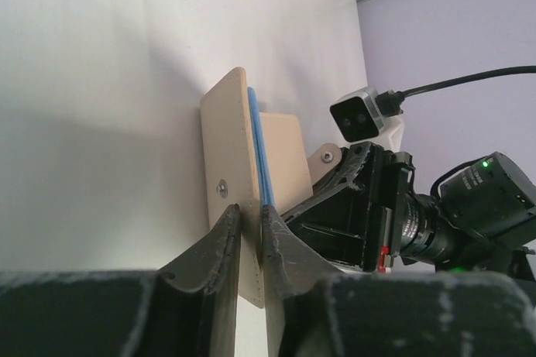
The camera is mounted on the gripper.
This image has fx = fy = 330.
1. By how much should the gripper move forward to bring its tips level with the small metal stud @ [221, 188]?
2.0 centimetres
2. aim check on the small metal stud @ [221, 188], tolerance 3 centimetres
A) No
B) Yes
B) Yes
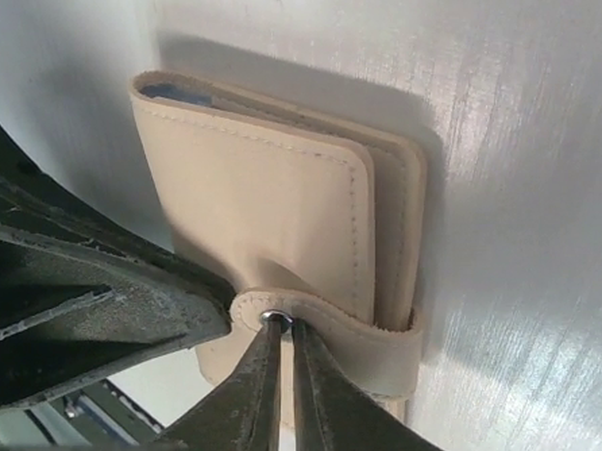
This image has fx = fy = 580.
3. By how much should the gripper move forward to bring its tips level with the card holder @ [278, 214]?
1.2 centimetres
